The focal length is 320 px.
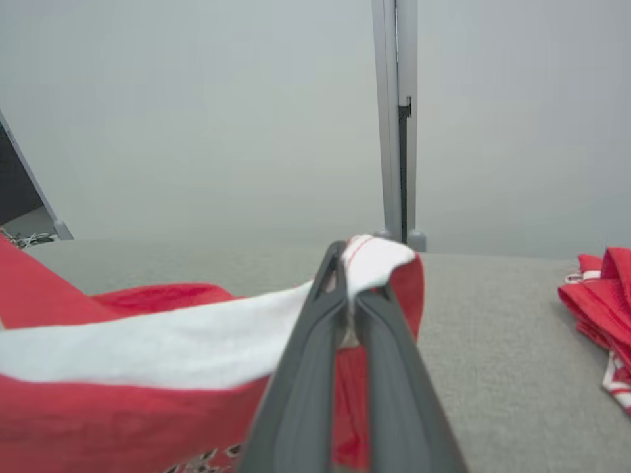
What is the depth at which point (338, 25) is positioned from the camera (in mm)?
520

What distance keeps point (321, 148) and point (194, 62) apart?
0.963 feet

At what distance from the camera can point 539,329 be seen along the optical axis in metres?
0.235

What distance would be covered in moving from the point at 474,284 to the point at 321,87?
0.446 m

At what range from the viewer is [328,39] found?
0.536 metres

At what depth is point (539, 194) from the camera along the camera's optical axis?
0.532m

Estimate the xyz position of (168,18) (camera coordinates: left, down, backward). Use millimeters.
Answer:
(271, -404, -615)

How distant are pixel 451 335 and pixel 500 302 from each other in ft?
0.216

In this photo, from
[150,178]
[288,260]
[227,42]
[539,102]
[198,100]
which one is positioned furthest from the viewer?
[150,178]

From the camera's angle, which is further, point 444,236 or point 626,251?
point 444,236

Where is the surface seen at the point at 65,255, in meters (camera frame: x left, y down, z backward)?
(0.375, 0.029, -0.523)

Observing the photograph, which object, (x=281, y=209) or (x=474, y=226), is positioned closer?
(x=474, y=226)

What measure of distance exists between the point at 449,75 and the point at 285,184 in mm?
382

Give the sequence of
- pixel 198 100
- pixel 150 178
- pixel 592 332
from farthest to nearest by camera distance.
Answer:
pixel 150 178
pixel 198 100
pixel 592 332

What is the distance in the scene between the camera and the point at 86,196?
944 mm

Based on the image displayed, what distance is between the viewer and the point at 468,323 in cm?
25.3

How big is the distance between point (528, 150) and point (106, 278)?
65.2cm

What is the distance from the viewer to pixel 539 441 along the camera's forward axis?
0.165 metres

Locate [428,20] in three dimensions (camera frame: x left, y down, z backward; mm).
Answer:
(-174, -335, -470)

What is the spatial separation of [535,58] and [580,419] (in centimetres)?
49.8

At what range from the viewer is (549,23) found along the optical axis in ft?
1.359

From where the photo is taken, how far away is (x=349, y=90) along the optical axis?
0.565 m

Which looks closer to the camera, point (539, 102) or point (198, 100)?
point (539, 102)
